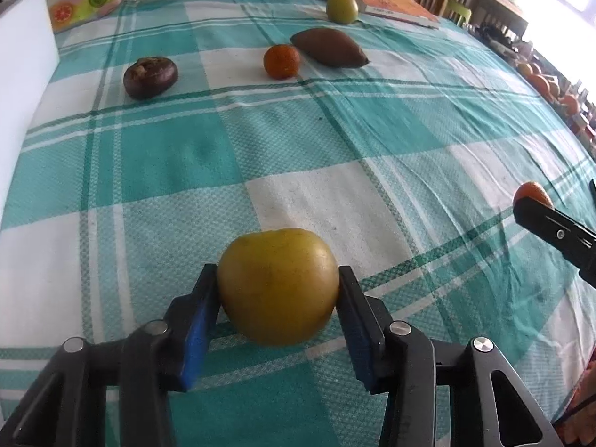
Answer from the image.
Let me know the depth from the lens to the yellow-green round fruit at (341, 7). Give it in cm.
approximately 34.7 cm
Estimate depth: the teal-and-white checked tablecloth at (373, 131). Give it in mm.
approximately 217 mm
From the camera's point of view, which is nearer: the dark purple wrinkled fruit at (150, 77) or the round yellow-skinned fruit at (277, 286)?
the round yellow-skinned fruit
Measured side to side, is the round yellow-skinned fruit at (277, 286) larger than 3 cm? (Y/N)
Y
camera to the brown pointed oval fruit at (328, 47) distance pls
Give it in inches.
approximately 10.0 in
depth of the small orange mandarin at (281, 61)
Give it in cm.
approximately 22.7 cm
